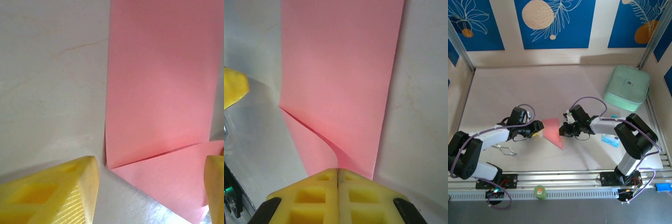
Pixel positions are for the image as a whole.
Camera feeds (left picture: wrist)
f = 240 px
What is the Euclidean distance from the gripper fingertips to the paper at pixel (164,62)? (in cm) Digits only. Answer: 6.4
